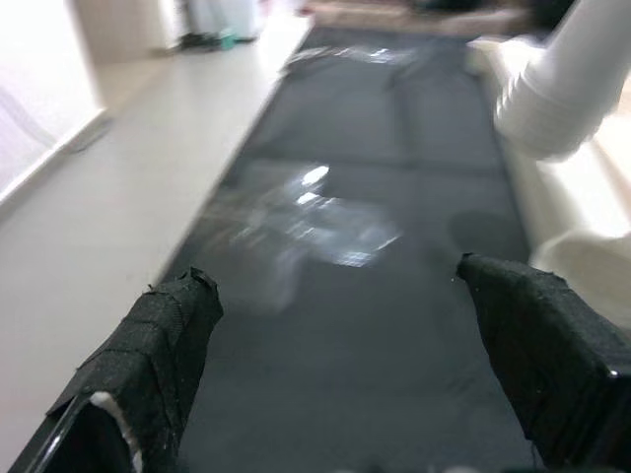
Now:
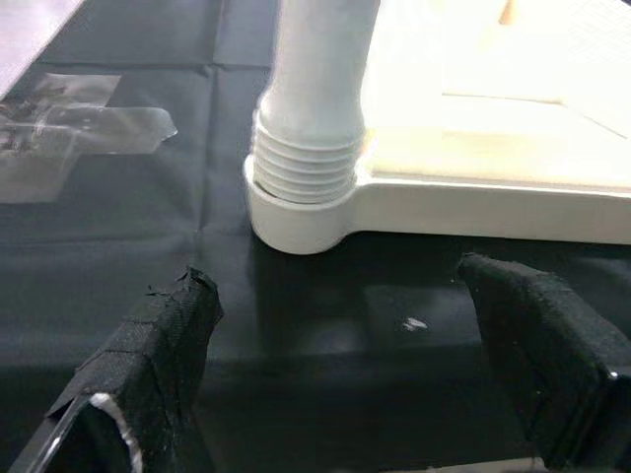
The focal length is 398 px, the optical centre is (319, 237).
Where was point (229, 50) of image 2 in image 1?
[429, 154]
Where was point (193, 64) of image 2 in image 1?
[398, 166]
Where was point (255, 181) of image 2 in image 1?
hidden
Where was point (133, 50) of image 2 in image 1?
[339, 147]
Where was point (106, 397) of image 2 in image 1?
on the gripper
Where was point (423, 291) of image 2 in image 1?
out of view
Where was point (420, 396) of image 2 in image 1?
out of view
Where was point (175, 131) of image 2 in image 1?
[394, 236]
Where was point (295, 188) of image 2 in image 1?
hidden
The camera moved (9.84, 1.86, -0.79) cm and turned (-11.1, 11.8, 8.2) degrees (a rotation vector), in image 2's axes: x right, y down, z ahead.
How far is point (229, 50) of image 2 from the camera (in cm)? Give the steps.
Match in image 1: (429, 154)
Lens distortion: small
With the camera's turn undone = (429, 154) rotated by (11.1, -11.8, -8.2) degrees = (330, 63)
Shift in x = 330 - 229 = 101 px
Pixels from centre = 330 - 319 = 11 px
Depth = (focal length · move right - pixels from centre · move ahead) / shift = (398 · 9.84 - 11 · (-0.79)) / 101 = (3916.32 - (-8.69)) / 101 = 3925.01 / 101 = 38.9 cm
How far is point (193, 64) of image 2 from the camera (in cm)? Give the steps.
Match in image 1: (398, 166)
Lens distortion: small
With the camera's turn undone = (398, 166) rotated by (11.1, -11.8, -8.2) degrees = (300, 79)
Shift in x = 300 - 193 = 107 px
Pixels from centre = 300 - 319 = -19 px
Depth = (focal length · move right - pixels from centre · move ahead) / shift = (398 · 9.84 - (-19) · (-0.79)) / 107 = (3916.32 - 15.01) / 107 = 3901.31 / 107 = 36.5 cm
